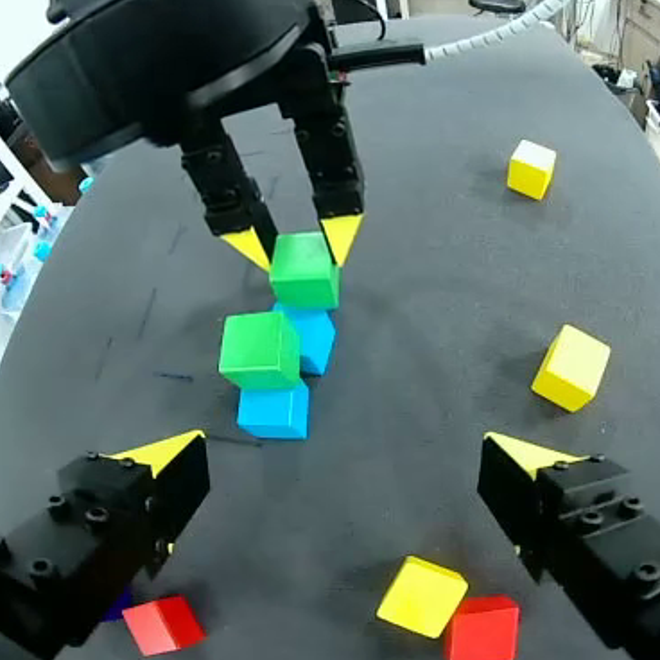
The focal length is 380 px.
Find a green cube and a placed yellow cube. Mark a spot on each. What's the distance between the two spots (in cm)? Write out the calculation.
Green cube: pixel (259, 341), depth ≈ 17.0 cm
Placed yellow cube: pixel (573, 364), depth ≈ 16.1 cm
Difference in the image plane ≈ 15.4 cm
Depth difference = 17.0 - 16.1 = 0.9 cm
Straight-line distance = √(difference in the image plane² + depth difference²) = √(15.4² + 0.9²) = 15.4 cm
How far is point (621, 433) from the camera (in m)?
0.162
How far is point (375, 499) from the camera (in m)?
0.176
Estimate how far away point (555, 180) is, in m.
0.265
